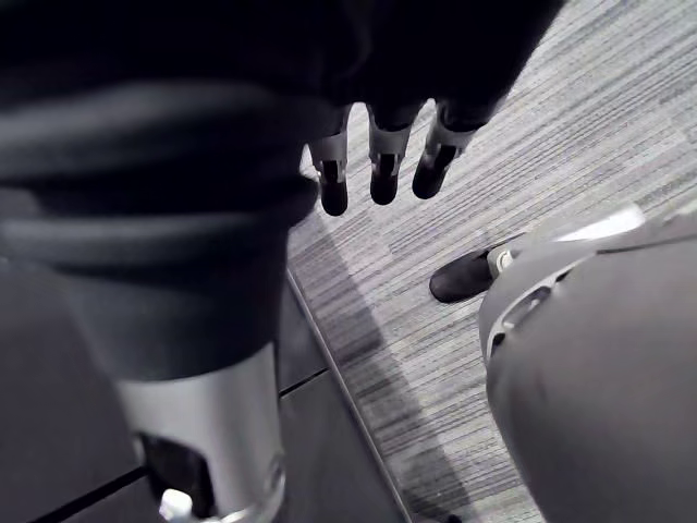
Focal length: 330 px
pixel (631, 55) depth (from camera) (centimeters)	52
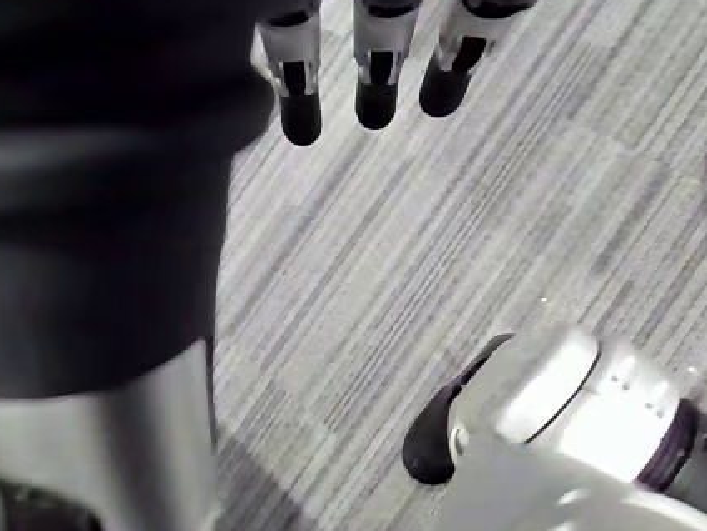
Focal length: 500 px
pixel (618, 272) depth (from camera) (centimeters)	58
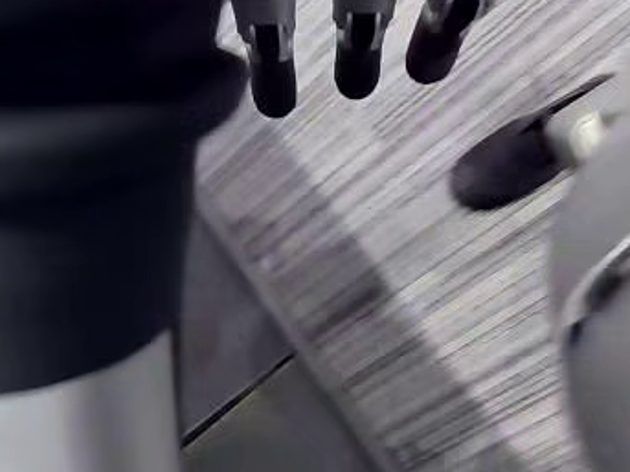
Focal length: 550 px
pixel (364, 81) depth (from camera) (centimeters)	19
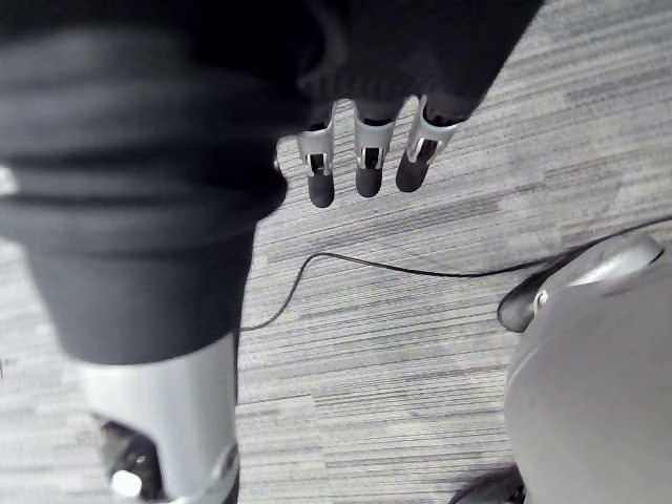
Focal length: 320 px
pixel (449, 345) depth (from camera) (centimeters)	58
